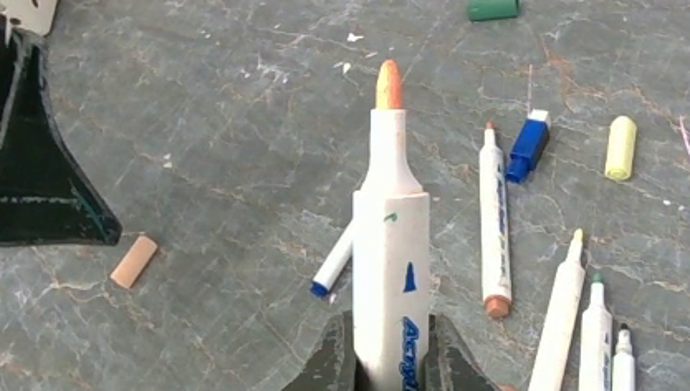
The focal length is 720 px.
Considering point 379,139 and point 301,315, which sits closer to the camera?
point 379,139

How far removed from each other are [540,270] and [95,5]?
0.438 meters

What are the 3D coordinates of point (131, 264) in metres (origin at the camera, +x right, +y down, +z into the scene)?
(-0.124, 0.041, 0.430)

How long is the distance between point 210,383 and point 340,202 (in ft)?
0.386

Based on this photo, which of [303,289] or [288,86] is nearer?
[303,289]

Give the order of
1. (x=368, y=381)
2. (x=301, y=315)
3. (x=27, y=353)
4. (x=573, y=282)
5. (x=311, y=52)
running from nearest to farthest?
(x=368, y=381) → (x=573, y=282) → (x=301, y=315) → (x=27, y=353) → (x=311, y=52)

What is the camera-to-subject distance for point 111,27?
57.5 centimetres

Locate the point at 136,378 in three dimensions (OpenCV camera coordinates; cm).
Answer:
(-11.1, 9.8, 38.6)

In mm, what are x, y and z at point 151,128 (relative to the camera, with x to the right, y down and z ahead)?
(-128, -44, 493)

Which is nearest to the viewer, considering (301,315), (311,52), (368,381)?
(368,381)

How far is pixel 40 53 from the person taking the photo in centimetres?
33.5

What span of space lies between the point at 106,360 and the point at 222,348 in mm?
73

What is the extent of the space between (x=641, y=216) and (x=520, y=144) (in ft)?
0.228

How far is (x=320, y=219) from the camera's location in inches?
15.64

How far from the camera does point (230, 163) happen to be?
17.60 inches

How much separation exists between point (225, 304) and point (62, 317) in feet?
0.363

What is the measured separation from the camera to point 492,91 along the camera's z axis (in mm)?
400

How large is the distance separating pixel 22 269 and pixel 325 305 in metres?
0.218

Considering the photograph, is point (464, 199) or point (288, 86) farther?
point (288, 86)

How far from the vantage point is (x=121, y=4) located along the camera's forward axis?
58.9 cm

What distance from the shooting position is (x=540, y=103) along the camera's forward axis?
384 mm

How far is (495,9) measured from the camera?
42.5cm

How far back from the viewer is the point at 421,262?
11.3cm
